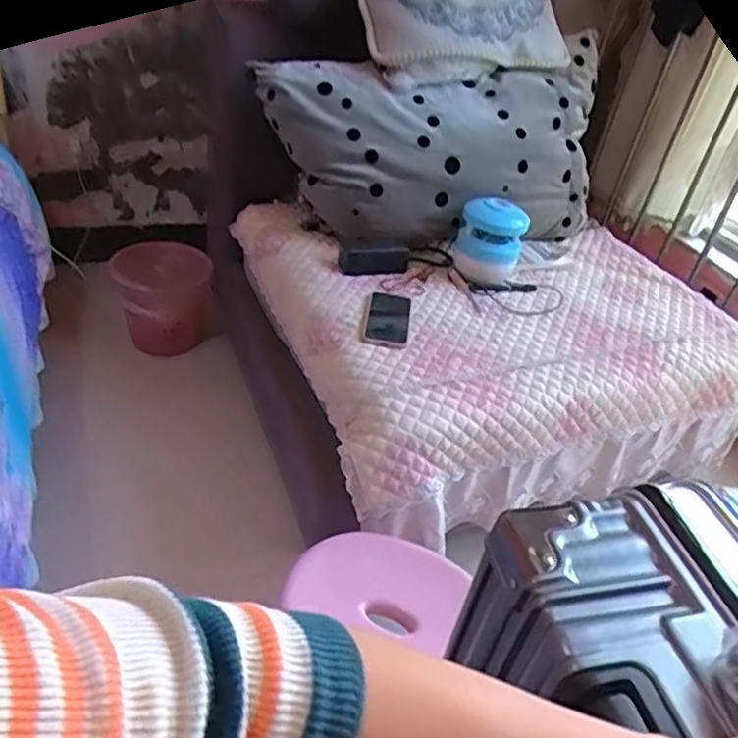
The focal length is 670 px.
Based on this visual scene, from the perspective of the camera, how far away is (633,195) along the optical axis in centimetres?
193.0

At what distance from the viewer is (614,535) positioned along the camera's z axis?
455 mm

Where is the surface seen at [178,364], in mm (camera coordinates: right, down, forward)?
(-507, -12, 1786)

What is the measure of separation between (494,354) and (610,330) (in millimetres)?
267

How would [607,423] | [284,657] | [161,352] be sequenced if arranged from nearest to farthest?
[284,657] → [607,423] → [161,352]

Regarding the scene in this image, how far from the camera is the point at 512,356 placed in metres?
1.107

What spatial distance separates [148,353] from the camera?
1.759 metres

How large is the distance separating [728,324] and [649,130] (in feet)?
2.471

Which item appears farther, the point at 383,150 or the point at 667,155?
the point at 667,155

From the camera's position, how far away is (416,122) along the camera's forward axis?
1.266 metres

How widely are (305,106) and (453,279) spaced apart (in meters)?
0.410

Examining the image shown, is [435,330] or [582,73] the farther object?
[582,73]

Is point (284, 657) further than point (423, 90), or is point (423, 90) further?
point (423, 90)

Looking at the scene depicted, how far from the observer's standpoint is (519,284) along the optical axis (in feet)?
4.259

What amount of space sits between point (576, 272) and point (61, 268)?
112.2 cm

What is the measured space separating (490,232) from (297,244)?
0.361 m

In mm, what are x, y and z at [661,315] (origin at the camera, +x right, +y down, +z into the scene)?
(564, -103, 1294)

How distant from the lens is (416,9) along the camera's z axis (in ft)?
4.045

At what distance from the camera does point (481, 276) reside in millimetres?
1264

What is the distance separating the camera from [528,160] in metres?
1.324

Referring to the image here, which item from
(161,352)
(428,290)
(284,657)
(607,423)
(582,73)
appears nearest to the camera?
(284,657)

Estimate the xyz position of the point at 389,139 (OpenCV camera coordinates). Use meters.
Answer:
(0.039, -0.441, 1.293)

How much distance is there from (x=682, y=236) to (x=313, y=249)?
46.52 inches
